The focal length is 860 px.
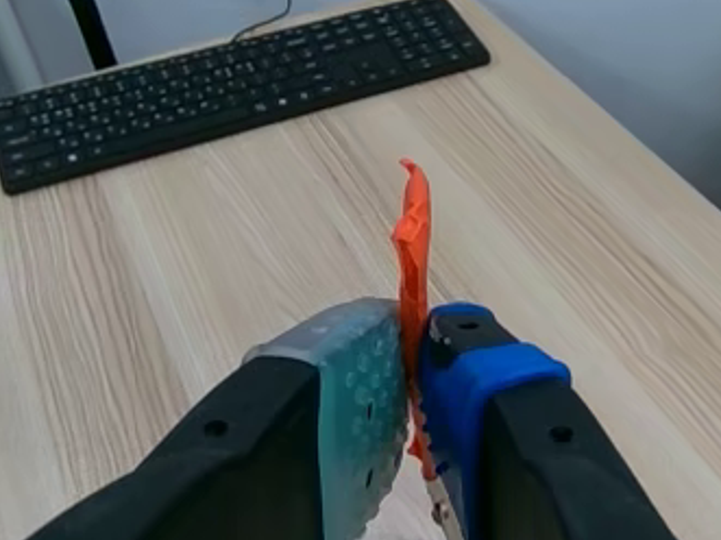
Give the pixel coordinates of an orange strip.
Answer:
(410,255)

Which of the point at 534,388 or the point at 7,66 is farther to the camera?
the point at 7,66

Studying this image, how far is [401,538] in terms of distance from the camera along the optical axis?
1.504 ft

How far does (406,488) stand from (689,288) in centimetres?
24.4

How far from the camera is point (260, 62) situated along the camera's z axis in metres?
0.787

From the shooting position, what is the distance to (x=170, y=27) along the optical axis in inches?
41.63

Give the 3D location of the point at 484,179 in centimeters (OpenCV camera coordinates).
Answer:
(9.8, -7.1, 66.8)

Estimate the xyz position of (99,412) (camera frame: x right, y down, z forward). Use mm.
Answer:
(-158, 88, 548)

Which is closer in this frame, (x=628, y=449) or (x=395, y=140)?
(x=628, y=449)

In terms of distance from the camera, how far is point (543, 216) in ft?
2.068

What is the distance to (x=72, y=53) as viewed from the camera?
3.774ft

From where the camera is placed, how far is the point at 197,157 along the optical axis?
0.721 m

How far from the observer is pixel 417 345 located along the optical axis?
129 millimetres

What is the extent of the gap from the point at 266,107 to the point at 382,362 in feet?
2.109

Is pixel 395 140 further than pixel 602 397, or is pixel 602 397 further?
pixel 395 140

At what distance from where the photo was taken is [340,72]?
2.520 ft

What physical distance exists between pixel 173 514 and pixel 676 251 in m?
0.570

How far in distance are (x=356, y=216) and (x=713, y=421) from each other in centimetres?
30.0
